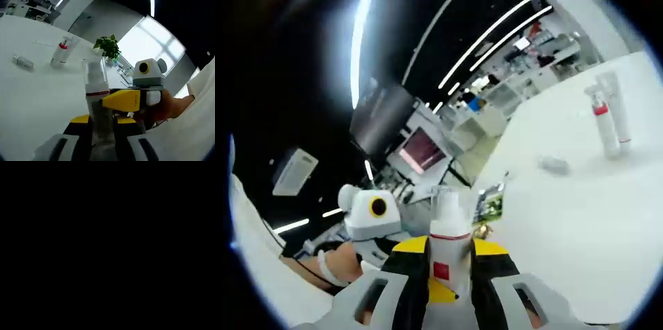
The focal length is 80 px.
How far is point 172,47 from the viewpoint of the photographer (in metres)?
1.850

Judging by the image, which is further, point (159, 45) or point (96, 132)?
point (159, 45)

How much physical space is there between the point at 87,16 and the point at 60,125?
12.873 feet

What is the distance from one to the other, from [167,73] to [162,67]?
245.2 cm

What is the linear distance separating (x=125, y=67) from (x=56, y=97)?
2332mm

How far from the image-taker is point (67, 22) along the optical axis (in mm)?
2159

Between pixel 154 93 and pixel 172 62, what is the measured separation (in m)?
2.678

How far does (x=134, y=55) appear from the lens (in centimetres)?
236.1

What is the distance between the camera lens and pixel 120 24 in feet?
7.779

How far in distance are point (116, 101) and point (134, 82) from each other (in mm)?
125

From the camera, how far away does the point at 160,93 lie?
11.4cm

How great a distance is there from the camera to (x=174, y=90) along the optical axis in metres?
1.892

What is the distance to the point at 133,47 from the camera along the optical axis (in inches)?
92.14

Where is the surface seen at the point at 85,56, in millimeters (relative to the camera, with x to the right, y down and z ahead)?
(-221, -237, 783)

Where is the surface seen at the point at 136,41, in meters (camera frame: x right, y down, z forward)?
(0.916, -1.185, 2.285)

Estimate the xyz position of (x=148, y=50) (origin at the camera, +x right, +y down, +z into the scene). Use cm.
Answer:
(122.8, -88.1, 218.3)

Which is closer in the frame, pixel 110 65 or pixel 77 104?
pixel 77 104

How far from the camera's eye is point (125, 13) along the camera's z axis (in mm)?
2252

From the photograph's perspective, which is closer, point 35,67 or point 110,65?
point 35,67

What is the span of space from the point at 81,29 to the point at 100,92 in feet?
12.161

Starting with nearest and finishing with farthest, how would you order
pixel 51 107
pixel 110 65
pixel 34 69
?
pixel 51 107 < pixel 34 69 < pixel 110 65

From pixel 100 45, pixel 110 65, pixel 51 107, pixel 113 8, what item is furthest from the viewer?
pixel 113 8

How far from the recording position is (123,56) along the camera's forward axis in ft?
8.144
